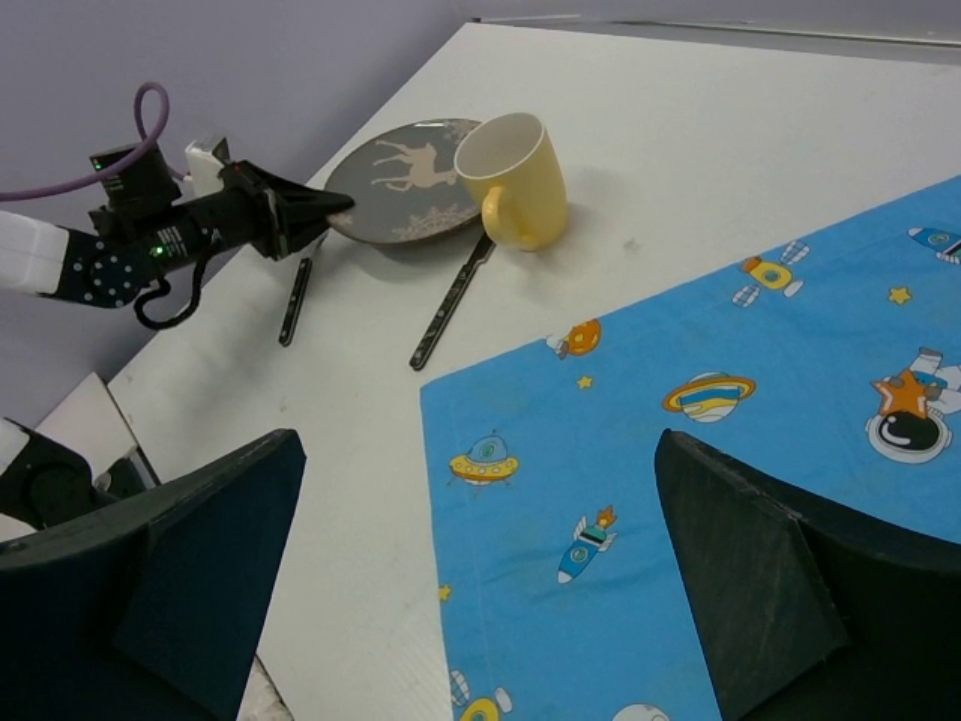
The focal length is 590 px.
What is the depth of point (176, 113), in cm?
69.2
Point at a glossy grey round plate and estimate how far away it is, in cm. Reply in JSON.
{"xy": [406, 188], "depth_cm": 64.0}
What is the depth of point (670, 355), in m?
0.428
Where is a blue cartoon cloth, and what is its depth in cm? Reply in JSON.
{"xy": [805, 359], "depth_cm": 38.4}
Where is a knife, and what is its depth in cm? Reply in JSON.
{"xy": [461, 284], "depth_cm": 55.3}
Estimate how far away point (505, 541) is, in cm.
40.3
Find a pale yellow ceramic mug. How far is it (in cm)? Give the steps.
Pixel: (485, 158)
Edges: (487, 121), (547, 245)
Span in pixels = √((547 − 487)² + (245 − 121)²) = 138 px
Actual span ≈ 11.8 cm
Distance from the camera = focal length × actual span ÷ span in pixels = 590 × 11.8 ÷ 138 = 50.4 cm
